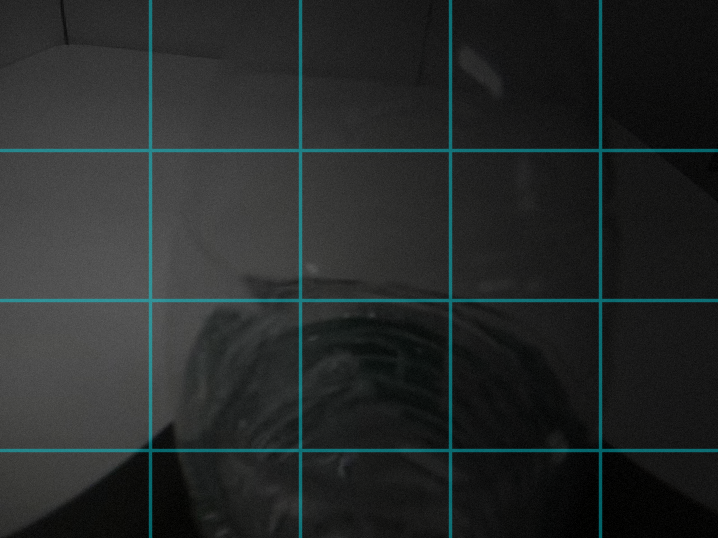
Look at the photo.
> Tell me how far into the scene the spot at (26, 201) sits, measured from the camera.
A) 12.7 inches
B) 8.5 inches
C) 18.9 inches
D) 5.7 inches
A) 12.7 inches
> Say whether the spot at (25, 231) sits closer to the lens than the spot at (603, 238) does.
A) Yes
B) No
A) Yes
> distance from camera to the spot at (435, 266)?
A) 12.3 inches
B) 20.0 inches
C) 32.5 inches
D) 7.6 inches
A) 12.3 inches
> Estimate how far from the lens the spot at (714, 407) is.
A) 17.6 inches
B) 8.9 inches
B) 8.9 inches
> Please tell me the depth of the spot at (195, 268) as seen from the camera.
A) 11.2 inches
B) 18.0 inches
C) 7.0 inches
A) 11.2 inches
